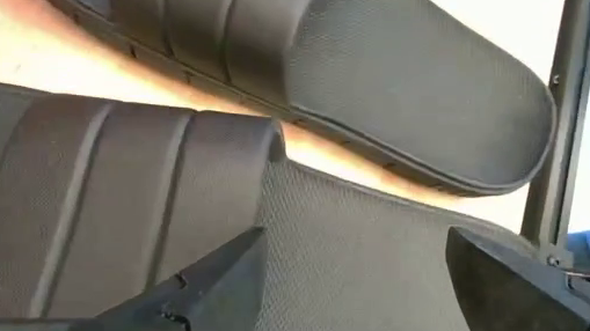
The approach-axis offset between the TCP and the ribbed strap at [77, 197] is 4 cm.
The estimated depth of the footbed at [366, 313] from the camera is 18 cm.
Depth aside, aligning with the footbed at [366, 313] needs a move of 2 cm to the right and 7 cm down.
